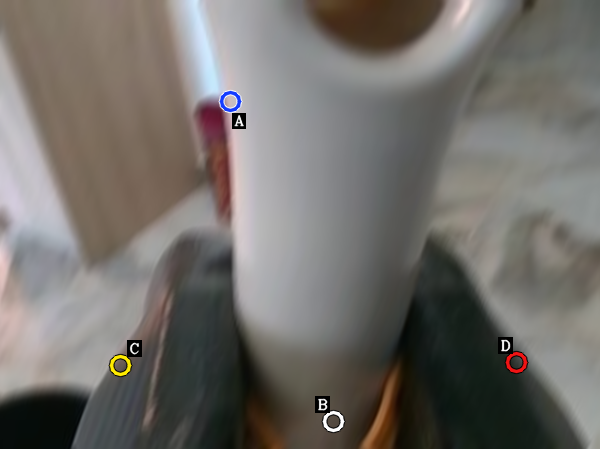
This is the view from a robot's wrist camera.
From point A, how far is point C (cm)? 2.9 centimeters
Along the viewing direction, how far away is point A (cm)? 6.1 centimeters
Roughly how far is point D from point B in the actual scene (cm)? 2.2 centimeters
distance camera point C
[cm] 6.2 centimeters
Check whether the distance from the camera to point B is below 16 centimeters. yes
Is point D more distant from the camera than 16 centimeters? no
